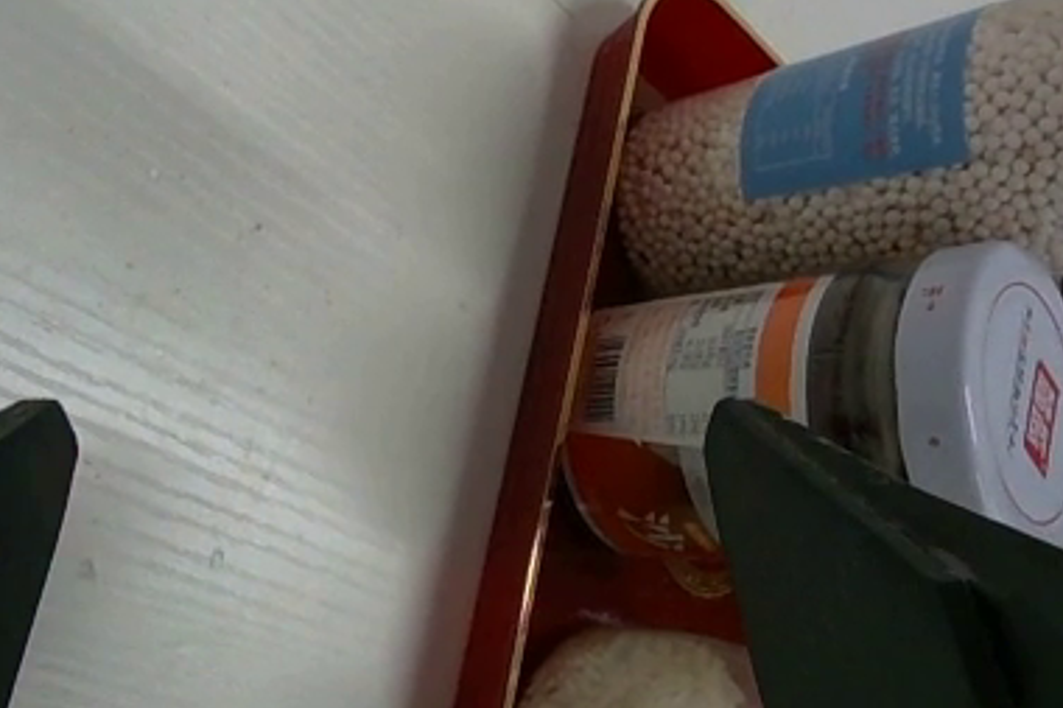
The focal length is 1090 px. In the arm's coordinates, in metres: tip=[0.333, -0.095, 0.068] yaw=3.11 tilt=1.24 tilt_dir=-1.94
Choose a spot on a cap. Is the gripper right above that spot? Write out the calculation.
Cap: pixel (988, 370)
Spot straight below the gripper: (167, 452)
Error right in the image: about 0.101 m
Error up in the image: about 0.013 m
Image right, in the arm's axes = (cos(yaw), sin(yaw)) = (cos(3.11), sin(3.11)) = (-1.000, 0.032)
Image up, in the arm's axes = (-sin(yaw), cos(yaw)) = (-0.032, -1.000)
Move = error right * image right + error up * image up = 0.101 * (-1.000, 0.032) + 0.013 * (-0.032, -1.000) = (-0.101, -0.010) m
Goal = tip + move = (0.333, -0.095) + (-0.101, -0.010) = (0.232, -0.105) m
Length of the move = sqrt((-0.101)^2 + (-0.010)^2) = 0.101 m
Lined up (within 0.02 m)? 0.101 >= 0.02, so no
